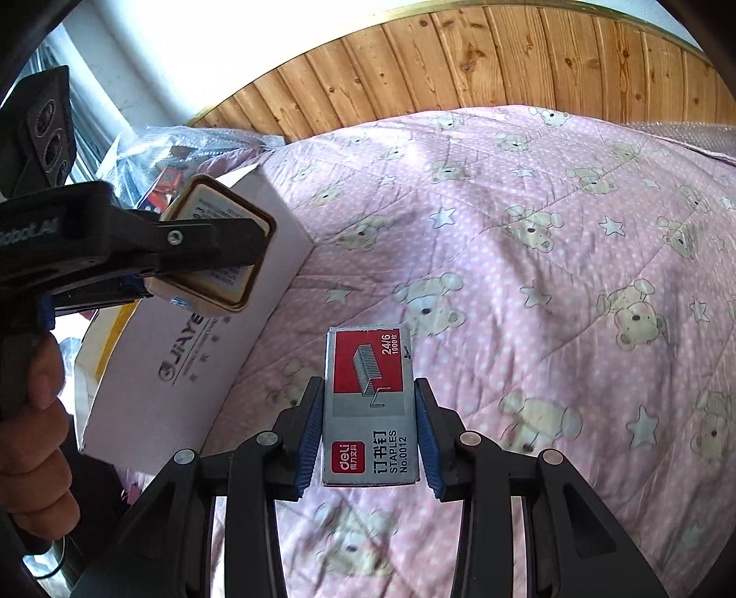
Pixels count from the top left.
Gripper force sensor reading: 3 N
**Question:** Determine whether the box at pixel column 184, row 368 or the point at pixel column 237, row 284 is closer to the camera. Answer in JSON.
**Answer:** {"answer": "point at pixel column 237, row 284"}

**Question:** How distant is the spot at pixel column 335, row 554 from the point at pixel column 237, row 284? Give it in m. Answer in JSON.
**Answer:** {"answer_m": 0.179}

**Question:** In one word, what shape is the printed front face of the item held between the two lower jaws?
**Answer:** Rectangular.

**Question:** Seen from the camera, which is farther off, the spot at pixel column 335, row 554 or the spot at pixel column 284, row 255? Answer in JSON.
**Answer:** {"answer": "spot at pixel column 284, row 255"}

**Question:** Measure the straight-line distance from the spot at pixel column 150, row 409 to the box at pixel column 184, row 368. Give it in m. Answer in JSON.
**Answer:** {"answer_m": 0.050}

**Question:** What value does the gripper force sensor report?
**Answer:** The gripper force sensor reports 3 N.

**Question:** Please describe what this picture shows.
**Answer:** A black gripper holds a small item above a pink patterned quilt, while a hand is visible at the left alongside a second black device and a white carton.

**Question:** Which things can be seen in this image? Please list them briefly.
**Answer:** A box of staples, black gripper jaws, a hand, a black device, a white carton, clear plastic wrapping, a patterned quilt and wooden panelling are in view.

